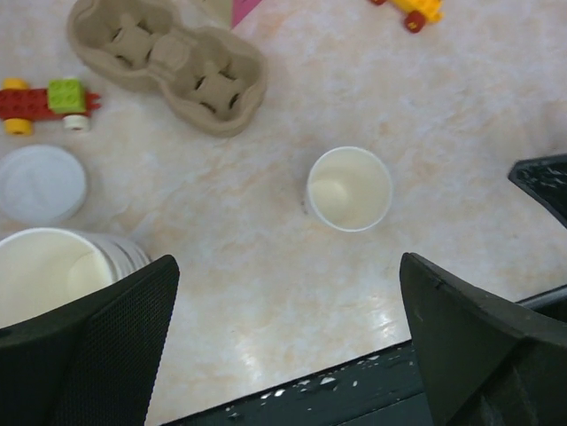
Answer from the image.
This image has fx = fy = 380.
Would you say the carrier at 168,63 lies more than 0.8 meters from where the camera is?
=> no
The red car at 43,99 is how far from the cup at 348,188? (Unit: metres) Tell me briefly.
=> Estimated: 0.377 meters.
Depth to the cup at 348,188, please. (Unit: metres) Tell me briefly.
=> Close to 0.498 meters.
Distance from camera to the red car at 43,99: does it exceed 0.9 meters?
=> no
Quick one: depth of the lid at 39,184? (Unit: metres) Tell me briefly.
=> Maybe 0.432 meters.
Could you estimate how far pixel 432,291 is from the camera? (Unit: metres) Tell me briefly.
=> Close to 0.114 meters.
